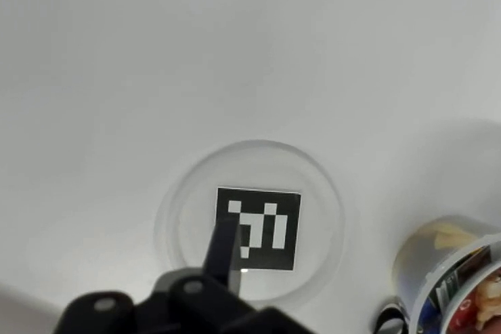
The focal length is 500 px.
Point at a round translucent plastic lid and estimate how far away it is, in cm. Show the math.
Pixel: (255, 179)
Endpoints: (176, 184), (341, 254)
Span in the image = √((341 - 176)² + (254 - 184)²) = 179 px
Actual span ≈ 12.3 cm
Depth = focal length · actual span / span in the image = 500 · 12.3 / 179 = 34.4 cm
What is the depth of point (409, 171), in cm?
33.9
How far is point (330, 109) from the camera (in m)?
0.322
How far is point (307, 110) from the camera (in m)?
0.321
